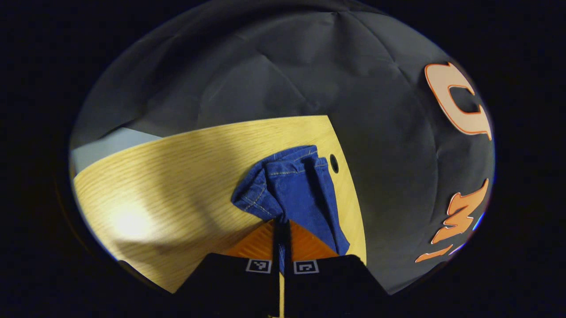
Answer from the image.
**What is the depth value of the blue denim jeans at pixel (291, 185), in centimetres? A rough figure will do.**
17 cm

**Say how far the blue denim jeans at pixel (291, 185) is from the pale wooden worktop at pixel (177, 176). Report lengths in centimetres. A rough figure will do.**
12 cm

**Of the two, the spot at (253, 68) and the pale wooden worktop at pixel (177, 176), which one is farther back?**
the spot at (253, 68)

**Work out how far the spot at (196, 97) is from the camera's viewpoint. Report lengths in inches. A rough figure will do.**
13 in

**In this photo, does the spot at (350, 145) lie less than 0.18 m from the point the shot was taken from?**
no

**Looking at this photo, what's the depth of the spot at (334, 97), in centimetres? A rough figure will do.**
36 cm

